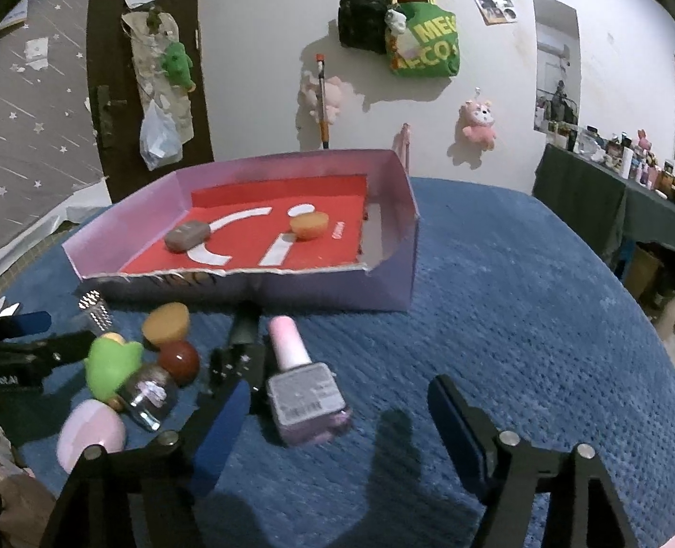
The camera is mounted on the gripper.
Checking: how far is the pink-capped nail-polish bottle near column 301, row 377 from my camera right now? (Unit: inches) 5.1 in.
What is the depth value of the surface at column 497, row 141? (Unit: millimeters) 1227 mm.
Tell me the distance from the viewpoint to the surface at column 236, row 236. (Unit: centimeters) 30.5 cm.
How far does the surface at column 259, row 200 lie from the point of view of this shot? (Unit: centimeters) 37.8 cm.
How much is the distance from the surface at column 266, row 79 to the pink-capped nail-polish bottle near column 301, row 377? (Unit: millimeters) 1571 mm.
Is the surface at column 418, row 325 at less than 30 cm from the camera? Yes.
